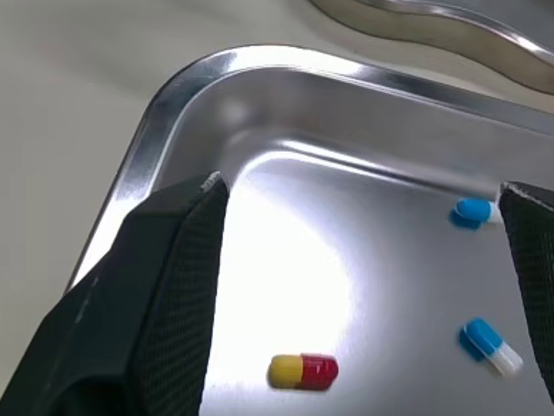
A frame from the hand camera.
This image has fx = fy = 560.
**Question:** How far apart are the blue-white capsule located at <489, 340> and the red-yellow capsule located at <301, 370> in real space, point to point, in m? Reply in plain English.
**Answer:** The 3D distance between the blue-white capsule located at <489, 340> and the red-yellow capsule located at <301, 370> comes to 0.062 m.

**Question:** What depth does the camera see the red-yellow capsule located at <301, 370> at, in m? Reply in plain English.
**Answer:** The distance between the lens and the red-yellow capsule located at <301, 370> is 0.153 m.

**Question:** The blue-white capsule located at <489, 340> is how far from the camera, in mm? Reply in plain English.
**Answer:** The blue-white capsule located at <489, 340> is at a depth of 174 mm.

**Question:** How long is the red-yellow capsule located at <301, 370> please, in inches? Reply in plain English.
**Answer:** The longest side of the red-yellow capsule located at <301, 370> is approximately 0.8 in.

